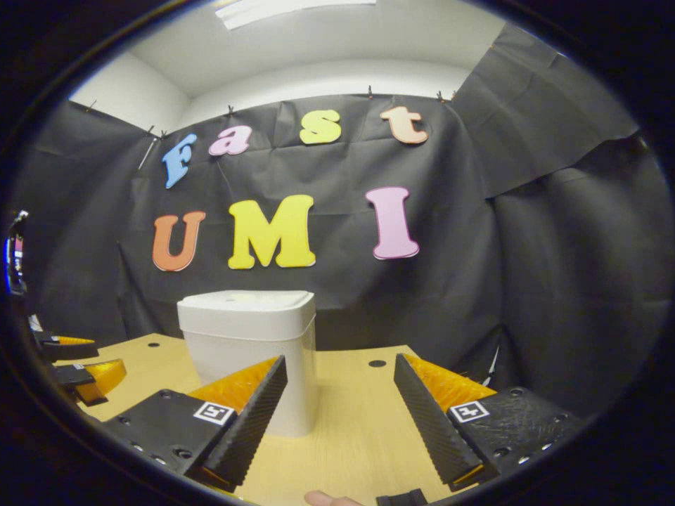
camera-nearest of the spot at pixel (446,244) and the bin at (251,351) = The bin at (251,351).
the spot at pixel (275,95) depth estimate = 0.99 metres.
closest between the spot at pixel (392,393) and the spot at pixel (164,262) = The spot at pixel (392,393).
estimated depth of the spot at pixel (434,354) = 0.72 metres.
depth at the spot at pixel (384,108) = 0.87 metres.
